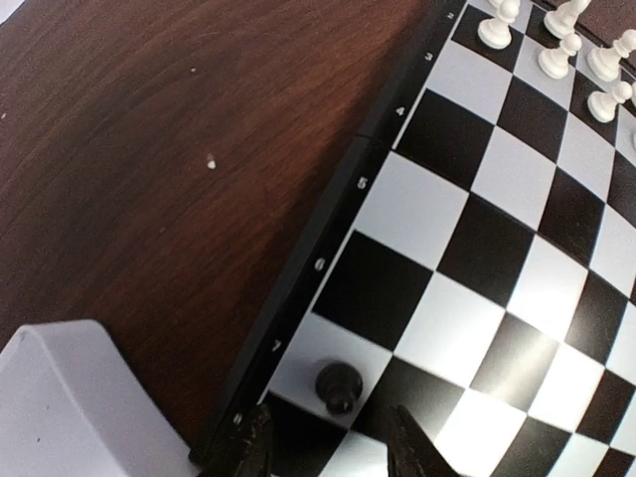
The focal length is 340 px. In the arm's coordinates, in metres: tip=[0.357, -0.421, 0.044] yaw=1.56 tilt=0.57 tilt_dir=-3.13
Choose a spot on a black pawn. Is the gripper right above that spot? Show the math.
Black pawn: pixel (339, 382)
Spot straight below the gripper: (330, 408)
Error right in the picture ≈ 0.003 m
Error up in the picture ≈ 0.012 m
Picture right, in the arm's axes = (cos(yaw), sin(yaw)) = (cos(1.56), sin(1.56)) = (0.011, 1.000)
Picture up, in the arm's axes = (-sin(yaw), cos(yaw)) = (-1.000, 0.011)
Move = error right * picture right + error up * picture up = 0.003 * (0.011, 1.000) + 0.012 * (-1.000, 0.011) = (-0.012, 0.003) m
Target = tip + move = (0.357, -0.421) + (-0.012, 0.003) = (0.345, -0.418) m
Length of the move = sqrt((-0.012)^2 + 0.003^2) = 0.012 m
Lined up (within 0.02 m)? 0.012 < 0.02, so yes
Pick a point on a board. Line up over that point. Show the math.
Board: pixel (462, 263)
Spot straight below the gripper: (330, 408)
Error right in the picture ≈ 0.046 m
Error up in the picture ≈ 0.051 m
Picture right, in the arm's axes = (cos(yaw), sin(yaw)) = (cos(1.56), sin(1.56)) = (0.011, 1.000)
Picture up, in the arm's axes = (-sin(yaw), cos(yaw)) = (-1.000, 0.011)
Move = error right * picture right + error up * picture up = 0.046 * (0.011, 1.000) + 0.051 * (-1.000, 0.011) = (-0.050, 0.047) m
Target = tip + move = (0.357, -0.421) + (-0.050, 0.047) = (0.307, -0.374) m
Length of the move = sqrt((-0.050)^2 + 0.047^2) = 0.069 m
Lined up already (within 0.02 m)? 0.069 >= 0.02, so no
